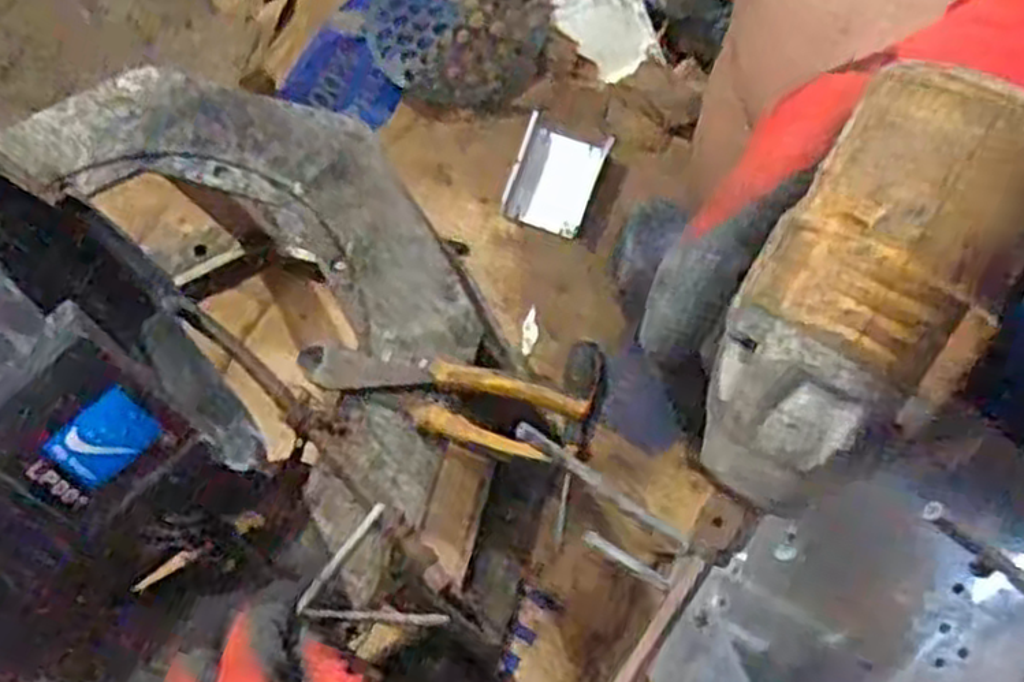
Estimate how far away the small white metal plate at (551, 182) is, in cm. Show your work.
Edges: (543, 113), (505, 217)
True size parallel to the image plane ~ 11.3 cm
Size in pixels = sqrt((543 - 505)**2 + (217 - 113)**2) = 111 px
Focal length ~ 980 px
Distance = focal length * true size / size in pixels = 980 * 11.3 / 111 = 99.8 cm
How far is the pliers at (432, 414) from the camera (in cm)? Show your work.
Edges: (297, 363), (604, 363)
True size parallel to the image plane ~ 18.2 cm
Size in pixels = 604 - 297 = 307 px
Distance = focal length * true size / size in pixels = 980 * 18.2 / 307 = 58.1 cm
